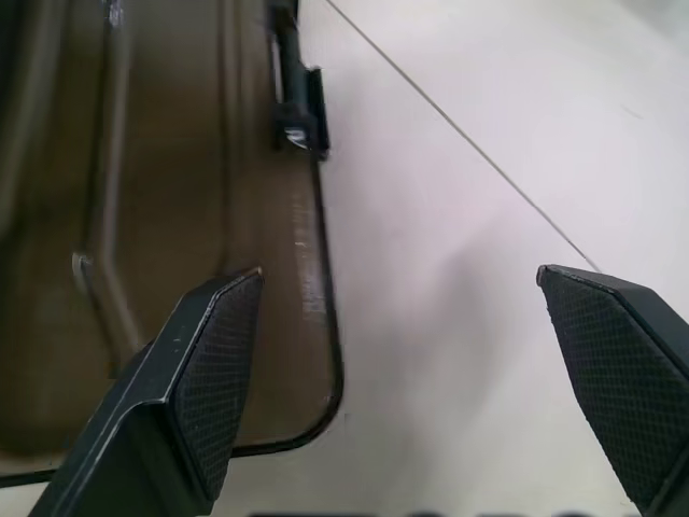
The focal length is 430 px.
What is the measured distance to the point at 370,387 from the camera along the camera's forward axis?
118 millimetres

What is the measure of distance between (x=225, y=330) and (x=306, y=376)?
0.040 m

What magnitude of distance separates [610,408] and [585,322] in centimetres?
1.6

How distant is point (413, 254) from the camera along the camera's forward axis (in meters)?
0.145

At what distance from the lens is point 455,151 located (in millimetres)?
176

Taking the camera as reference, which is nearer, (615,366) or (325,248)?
(615,366)

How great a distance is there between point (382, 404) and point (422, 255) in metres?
0.053

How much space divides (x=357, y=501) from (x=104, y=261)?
0.087m

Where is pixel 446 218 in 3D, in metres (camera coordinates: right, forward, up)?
(0.040, 0.158, 0.015)

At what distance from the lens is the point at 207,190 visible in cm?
12.2

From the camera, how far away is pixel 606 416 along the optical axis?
0.075m

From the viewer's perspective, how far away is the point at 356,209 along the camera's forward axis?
14.2 cm

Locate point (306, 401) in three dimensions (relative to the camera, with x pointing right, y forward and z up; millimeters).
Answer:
(-8, 107, -36)

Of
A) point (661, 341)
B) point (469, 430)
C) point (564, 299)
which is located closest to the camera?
point (661, 341)

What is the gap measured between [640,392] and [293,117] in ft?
0.373

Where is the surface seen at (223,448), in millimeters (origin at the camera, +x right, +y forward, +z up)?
(-20, 73, -33)

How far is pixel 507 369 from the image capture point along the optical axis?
0.451ft

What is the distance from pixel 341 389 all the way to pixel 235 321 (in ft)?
0.146

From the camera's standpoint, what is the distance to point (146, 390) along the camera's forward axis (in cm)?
5.8

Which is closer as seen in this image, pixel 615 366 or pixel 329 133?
pixel 615 366

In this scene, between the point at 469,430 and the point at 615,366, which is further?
the point at 469,430

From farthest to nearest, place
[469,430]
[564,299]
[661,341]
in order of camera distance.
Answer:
[469,430]
[564,299]
[661,341]

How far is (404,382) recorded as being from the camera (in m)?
0.124
